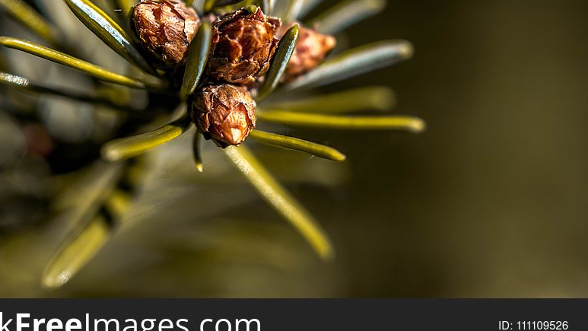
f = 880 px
Set the gripper width for the bud cluster: how wide is it, in millimeters? No need to be exact.
12 mm
Find the depth of the bud cluster. (Unit: millimeters) No need to be exact.
63 mm
